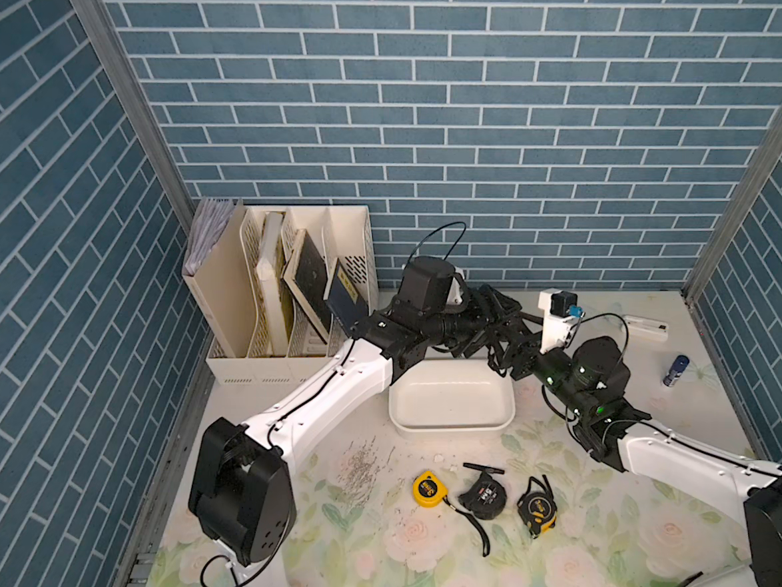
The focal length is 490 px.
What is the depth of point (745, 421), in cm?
106.6
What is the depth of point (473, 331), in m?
0.725
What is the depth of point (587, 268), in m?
1.218
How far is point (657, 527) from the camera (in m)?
0.873
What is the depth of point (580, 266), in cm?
122.1
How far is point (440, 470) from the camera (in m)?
0.937
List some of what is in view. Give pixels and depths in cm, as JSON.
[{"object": "black worn-page book", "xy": [304, 277], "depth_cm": 100.4}]
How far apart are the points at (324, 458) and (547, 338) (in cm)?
50.3
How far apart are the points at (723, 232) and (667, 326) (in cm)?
24.2
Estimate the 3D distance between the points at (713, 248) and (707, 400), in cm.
36.3
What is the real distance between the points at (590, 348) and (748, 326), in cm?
62.5
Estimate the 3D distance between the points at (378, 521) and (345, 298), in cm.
46.7
